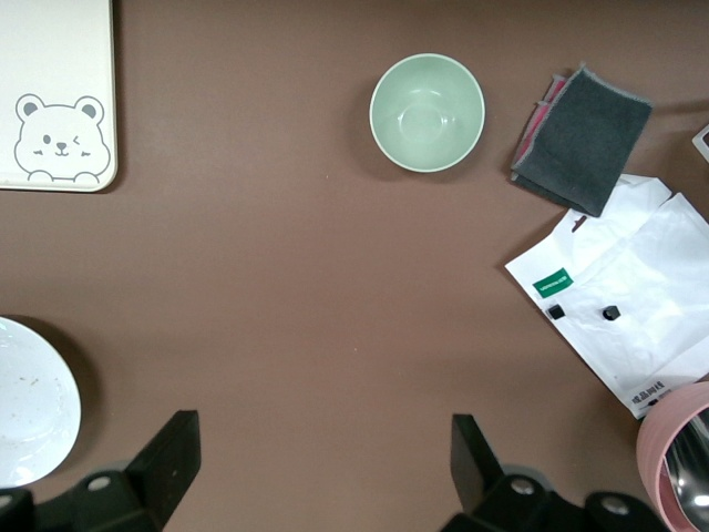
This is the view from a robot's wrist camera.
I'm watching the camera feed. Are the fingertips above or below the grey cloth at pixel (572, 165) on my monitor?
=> below
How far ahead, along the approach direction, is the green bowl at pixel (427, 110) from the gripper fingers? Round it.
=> about 14 in
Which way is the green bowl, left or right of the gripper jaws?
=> right
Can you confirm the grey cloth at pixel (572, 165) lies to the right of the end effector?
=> yes
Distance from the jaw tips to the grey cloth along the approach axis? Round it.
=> about 13 in
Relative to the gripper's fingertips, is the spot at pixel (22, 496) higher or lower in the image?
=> lower
